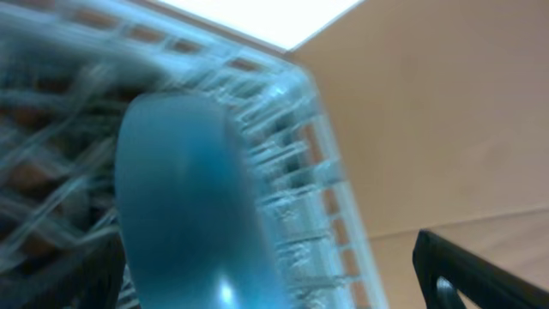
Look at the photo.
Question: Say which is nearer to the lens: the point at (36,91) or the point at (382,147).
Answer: the point at (36,91)

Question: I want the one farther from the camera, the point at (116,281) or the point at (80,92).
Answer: the point at (80,92)

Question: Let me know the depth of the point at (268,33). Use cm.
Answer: 52.0 cm

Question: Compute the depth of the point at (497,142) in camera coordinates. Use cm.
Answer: 39.0 cm

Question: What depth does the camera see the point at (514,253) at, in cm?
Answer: 38.8 cm

